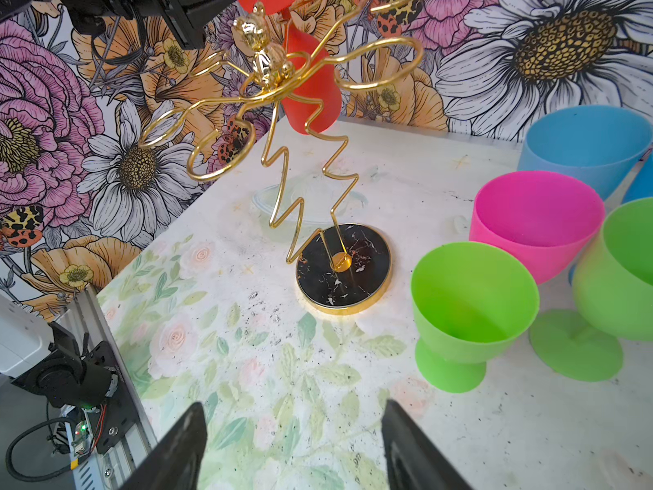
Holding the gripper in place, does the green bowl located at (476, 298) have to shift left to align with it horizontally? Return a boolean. true
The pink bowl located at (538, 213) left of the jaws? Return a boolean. false
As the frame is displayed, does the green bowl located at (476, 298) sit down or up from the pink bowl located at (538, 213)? down
